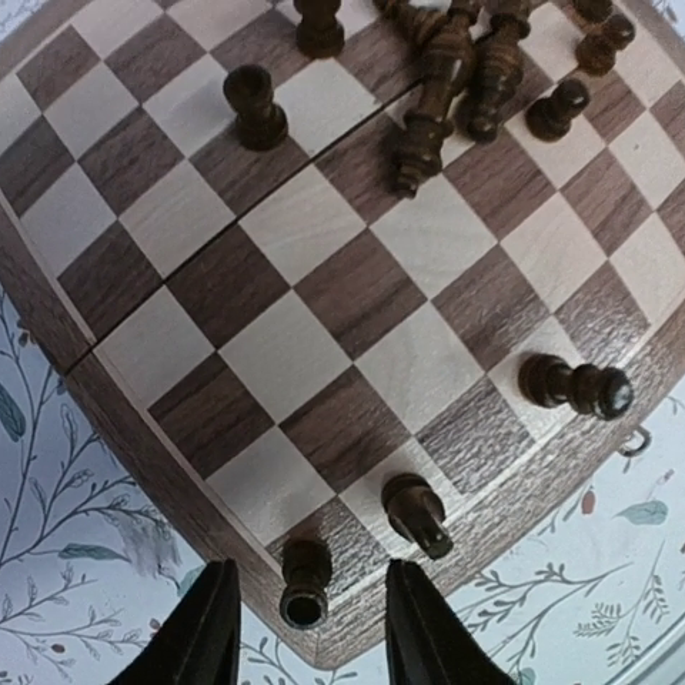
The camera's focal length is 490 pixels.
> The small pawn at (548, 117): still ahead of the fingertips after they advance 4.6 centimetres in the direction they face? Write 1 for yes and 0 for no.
1
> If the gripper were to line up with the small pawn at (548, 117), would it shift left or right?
right
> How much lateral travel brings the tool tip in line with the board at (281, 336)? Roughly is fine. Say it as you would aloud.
left by one centimetre
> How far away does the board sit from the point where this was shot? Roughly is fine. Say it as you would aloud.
fifteen centimetres
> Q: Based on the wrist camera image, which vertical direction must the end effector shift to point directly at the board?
up
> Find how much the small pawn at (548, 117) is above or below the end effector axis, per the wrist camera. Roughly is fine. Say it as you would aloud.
up by nine centimetres
